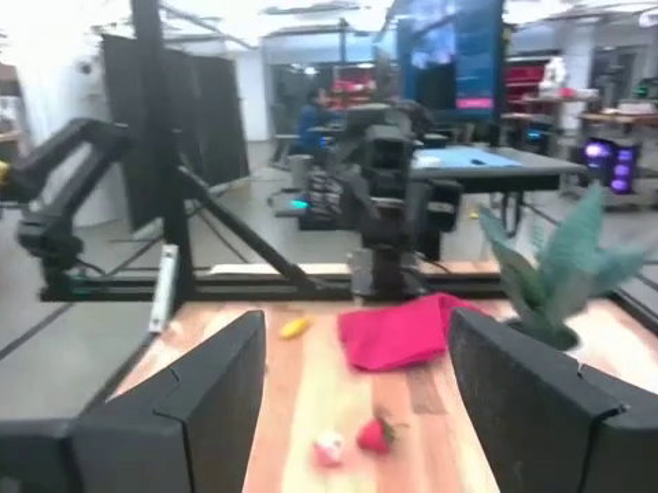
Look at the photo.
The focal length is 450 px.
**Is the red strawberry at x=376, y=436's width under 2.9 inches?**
Yes.

